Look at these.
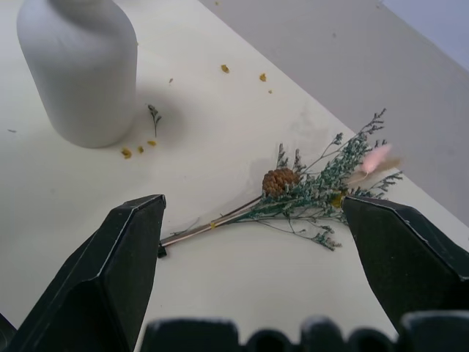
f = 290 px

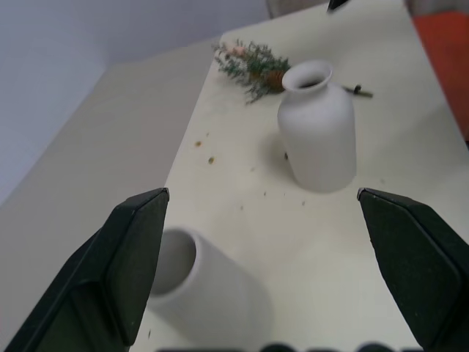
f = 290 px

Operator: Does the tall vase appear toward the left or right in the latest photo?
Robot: right
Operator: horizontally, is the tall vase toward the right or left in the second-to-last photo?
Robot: left
